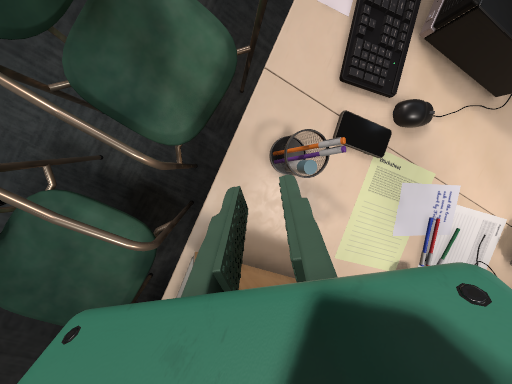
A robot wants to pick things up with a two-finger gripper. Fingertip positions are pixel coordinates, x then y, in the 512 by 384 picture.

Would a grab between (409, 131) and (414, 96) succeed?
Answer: Yes

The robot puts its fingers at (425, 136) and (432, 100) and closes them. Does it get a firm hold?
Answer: No

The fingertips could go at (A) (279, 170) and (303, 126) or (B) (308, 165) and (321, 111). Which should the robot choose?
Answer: A

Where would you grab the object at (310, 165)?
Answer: [[301, 128], [303, 179]]

